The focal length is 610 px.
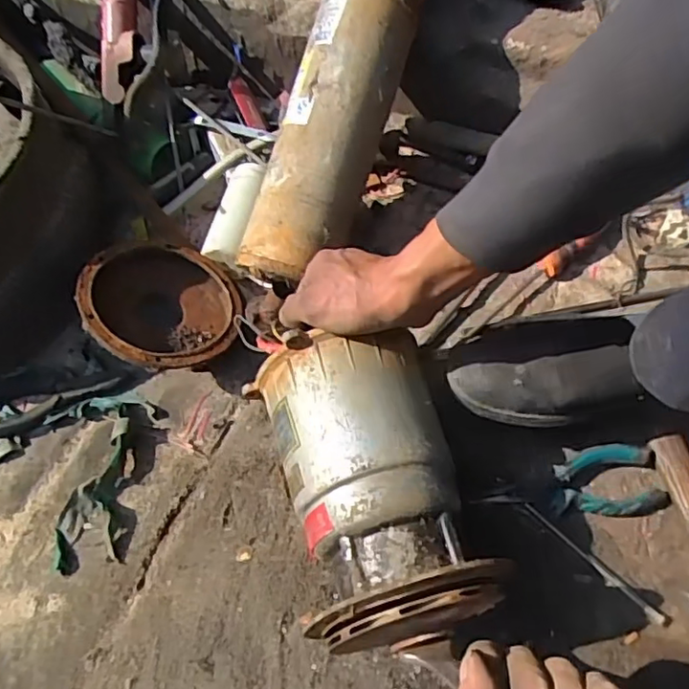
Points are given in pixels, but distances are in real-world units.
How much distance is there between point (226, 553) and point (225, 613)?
0.156 feet

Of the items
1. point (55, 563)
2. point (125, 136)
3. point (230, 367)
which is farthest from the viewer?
point (125, 136)

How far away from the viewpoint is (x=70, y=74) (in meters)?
0.794

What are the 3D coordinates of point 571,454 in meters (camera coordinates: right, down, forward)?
(0.205, 0.099, 0.551)

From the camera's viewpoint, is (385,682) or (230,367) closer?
(385,682)

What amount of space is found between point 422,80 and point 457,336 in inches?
11.58

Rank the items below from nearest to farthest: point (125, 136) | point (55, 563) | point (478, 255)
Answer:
point (478, 255)
point (55, 563)
point (125, 136)

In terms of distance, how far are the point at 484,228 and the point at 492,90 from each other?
38.9 centimetres

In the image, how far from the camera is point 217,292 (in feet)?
2.082

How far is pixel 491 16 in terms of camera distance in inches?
25.57

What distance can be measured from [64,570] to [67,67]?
0.629 meters

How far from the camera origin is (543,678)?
1.034 ft

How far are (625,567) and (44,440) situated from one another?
1.741 feet

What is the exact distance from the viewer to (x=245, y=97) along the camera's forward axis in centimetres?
75.1

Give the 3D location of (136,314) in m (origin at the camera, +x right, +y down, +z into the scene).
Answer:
(-0.197, -0.029, 0.580)

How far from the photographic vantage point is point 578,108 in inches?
11.04

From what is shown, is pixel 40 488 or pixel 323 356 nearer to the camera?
pixel 323 356

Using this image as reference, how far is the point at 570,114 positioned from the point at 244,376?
40.7 cm

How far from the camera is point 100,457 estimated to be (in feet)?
1.860

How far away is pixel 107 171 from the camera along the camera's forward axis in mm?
696

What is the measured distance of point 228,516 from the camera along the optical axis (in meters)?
0.536

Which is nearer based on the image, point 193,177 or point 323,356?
point 323,356

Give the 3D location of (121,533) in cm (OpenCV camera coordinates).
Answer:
(-19.4, 16.4, 53.2)
